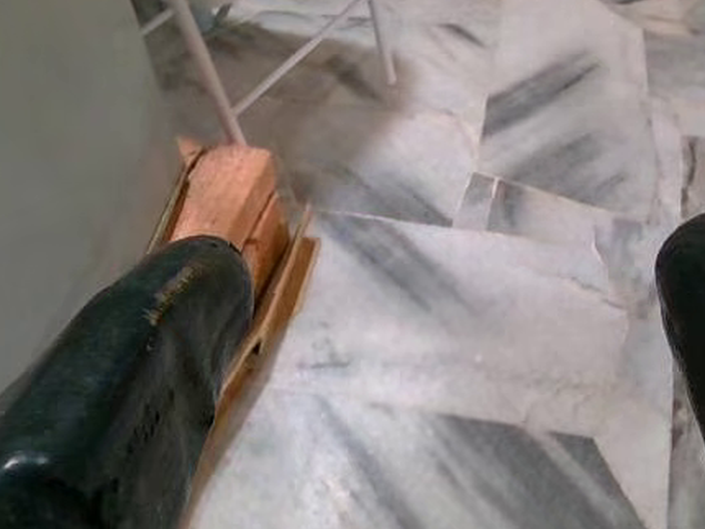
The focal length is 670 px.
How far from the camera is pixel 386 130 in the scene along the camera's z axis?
1.215 metres

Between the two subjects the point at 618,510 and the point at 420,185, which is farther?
the point at 420,185

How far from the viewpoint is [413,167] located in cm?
115.4

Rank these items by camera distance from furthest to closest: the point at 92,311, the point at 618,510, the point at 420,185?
the point at 420,185, the point at 618,510, the point at 92,311

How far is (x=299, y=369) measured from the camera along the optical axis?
3.051 ft

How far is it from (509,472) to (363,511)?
0.616 feet

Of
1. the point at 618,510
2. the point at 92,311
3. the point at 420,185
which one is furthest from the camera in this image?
the point at 420,185

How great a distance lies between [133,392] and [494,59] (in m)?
1.388

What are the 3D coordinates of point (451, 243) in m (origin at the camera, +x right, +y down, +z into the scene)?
(0.158, -0.035, 1.049)

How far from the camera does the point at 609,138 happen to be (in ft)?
3.914

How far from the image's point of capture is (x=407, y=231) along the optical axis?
106.8 centimetres

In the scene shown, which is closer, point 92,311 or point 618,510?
point 92,311

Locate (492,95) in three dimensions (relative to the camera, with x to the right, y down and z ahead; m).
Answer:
(0.274, -0.331, 1.274)

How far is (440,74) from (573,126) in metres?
0.287

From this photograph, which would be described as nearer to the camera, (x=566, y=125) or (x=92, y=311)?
(x=92, y=311)

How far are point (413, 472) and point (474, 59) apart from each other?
867mm

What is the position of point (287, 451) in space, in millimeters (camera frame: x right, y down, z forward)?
(-81, 236, 866)

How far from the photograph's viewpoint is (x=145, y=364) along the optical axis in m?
0.070

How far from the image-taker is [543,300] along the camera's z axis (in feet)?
3.217

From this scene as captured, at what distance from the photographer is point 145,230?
778 mm

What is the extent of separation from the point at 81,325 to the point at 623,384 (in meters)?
0.931

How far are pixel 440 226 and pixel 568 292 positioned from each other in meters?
0.226

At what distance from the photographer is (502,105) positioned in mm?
1253
